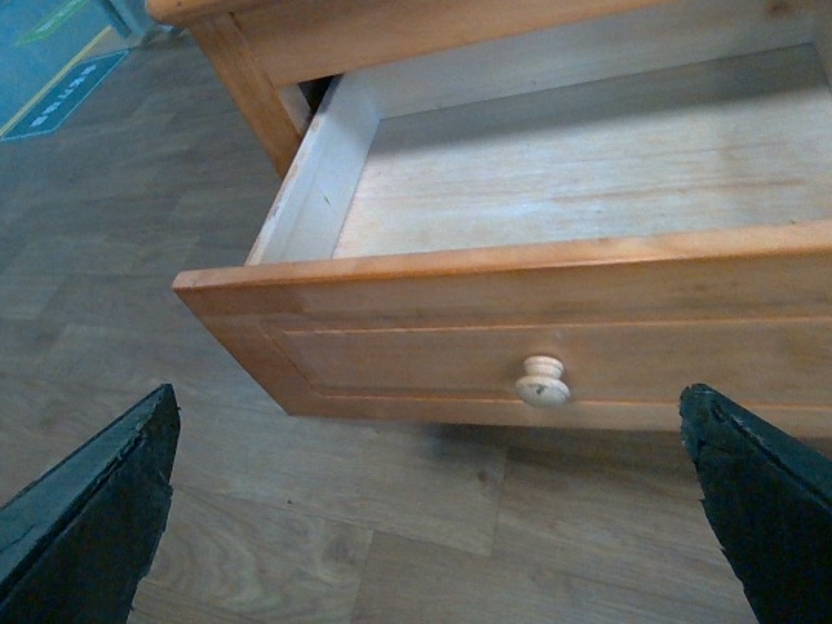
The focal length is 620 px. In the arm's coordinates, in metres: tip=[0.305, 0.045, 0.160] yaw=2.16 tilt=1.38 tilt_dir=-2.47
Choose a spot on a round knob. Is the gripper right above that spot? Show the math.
Round knob: pixel (541, 385)
Spot straight below the gripper: below the image
Error right in the image: about 0.011 m
Error up in the image: about 0.112 m
Image right, in the arm's axes = (cos(yaw), sin(yaw)) = (cos(2.16), sin(2.16)) = (-0.556, 0.831)
Image up, in the arm's axes = (-sin(yaw), cos(yaw)) = (-0.831, -0.556)
Move = error right * image right + error up * image up = 0.011 * (-0.556, 0.831) + 0.112 * (-0.831, -0.556) = (-0.099, -0.053) m
Goal = tip + move = (0.305, 0.045) + (-0.099, -0.053) = (0.206, -0.008) m
Distance to move = sqrt((-0.099)^2 + (-0.053)^2) = 0.112 m
Lined up (within 0.02 m)? 0.112 >= 0.02, so no
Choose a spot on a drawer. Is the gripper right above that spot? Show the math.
Drawer: pixel (620, 196)
Spot straight below the gripper: below the image
Error right in the image: about 0.086 m
Error up in the image: about 0.266 m
Image right, in the arm's axes = (cos(yaw), sin(yaw)) = (cos(2.16), sin(2.16)) = (-0.556, 0.831)
Image up, in the arm's axes = (-sin(yaw), cos(yaw)) = (-0.831, -0.556)
Move = error right * image right + error up * image up = 0.086 * (-0.556, 0.831) + 0.266 * (-0.831, -0.556) = (-0.269, -0.076) m
Goal = tip + move = (0.305, 0.045) + (-0.269, -0.076) = (0.036, -0.031) m
Distance to move = sqrt((-0.269)^2 + (-0.076)^2) = 0.280 m
Lined up (within 0.02 m)? 0.280 >= 0.02, so no
